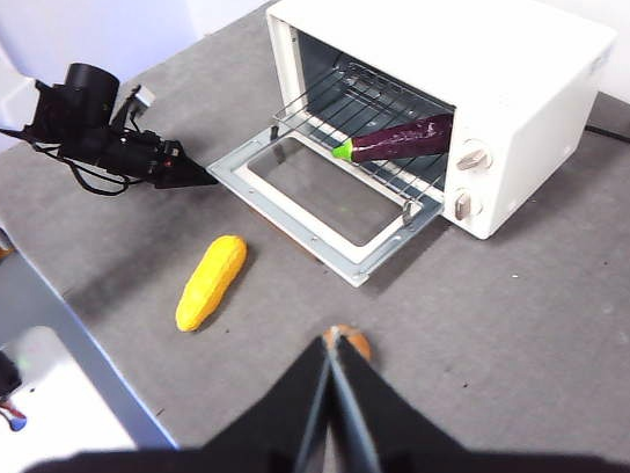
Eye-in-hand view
Point to the eggplant. Don't guess: give "N/A" if it isn't shown.
column 398, row 139

Locate an oven with one point. Don't guess: give "N/A" if it isn't shown.
column 462, row 41

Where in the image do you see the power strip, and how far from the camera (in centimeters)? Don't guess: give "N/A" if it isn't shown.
N/A

Point to the yellow corn cob. Don't guess: give "N/A" if it isn't shown.
column 213, row 279

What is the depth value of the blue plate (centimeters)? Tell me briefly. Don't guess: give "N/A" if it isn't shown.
N/A

Need the farther of the spot at pixel column 570, row 271 and the spot at pixel column 253, row 412 from the camera. Use a full sentence.
The farther one is the spot at pixel column 570, row 271.

